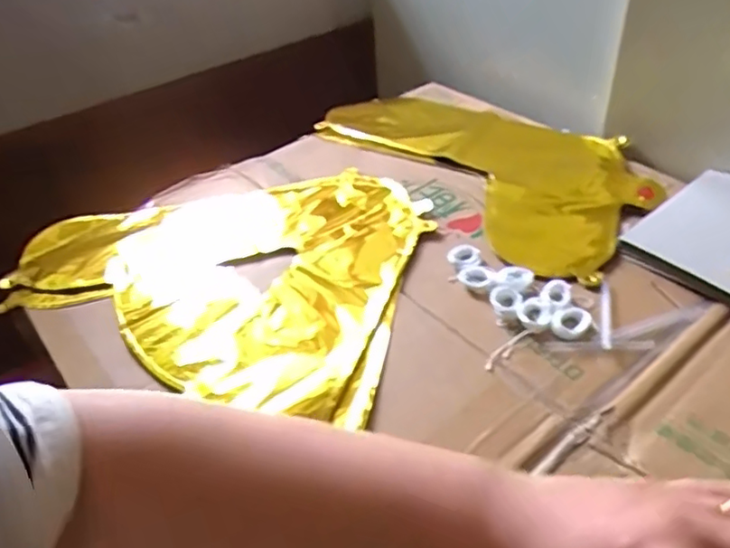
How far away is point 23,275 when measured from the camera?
0.57 meters

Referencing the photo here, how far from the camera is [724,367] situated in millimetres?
428

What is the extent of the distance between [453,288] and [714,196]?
10.49 inches

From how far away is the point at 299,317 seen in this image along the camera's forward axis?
0.48m

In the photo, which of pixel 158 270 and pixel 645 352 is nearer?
pixel 645 352

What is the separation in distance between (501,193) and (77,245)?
432 millimetres

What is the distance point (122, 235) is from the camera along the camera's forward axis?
23.65 inches

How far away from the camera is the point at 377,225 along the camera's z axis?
0.58 metres

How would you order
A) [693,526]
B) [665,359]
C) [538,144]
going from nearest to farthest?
1. [693,526]
2. [665,359]
3. [538,144]

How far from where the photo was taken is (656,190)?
0.59m

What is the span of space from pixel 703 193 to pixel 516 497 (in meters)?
0.43

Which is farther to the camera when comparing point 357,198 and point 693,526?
point 357,198

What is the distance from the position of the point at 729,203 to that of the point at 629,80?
0.605 feet

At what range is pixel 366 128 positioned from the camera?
74.7 centimetres

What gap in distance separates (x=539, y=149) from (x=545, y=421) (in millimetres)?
370

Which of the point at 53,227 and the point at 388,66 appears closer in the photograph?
the point at 53,227

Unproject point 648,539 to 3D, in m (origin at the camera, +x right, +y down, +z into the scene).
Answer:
(0.108, 0.101, 0.229)

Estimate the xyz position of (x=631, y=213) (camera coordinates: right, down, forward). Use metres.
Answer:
(0.256, -0.058, 0.579)

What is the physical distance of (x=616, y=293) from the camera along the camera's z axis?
495mm

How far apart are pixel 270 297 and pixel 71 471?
26.1 centimetres

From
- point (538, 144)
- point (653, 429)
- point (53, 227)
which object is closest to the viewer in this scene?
point (653, 429)

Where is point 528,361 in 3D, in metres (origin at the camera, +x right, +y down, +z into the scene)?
(0.121, 0.065, 0.446)

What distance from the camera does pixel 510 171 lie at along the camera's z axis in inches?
25.42
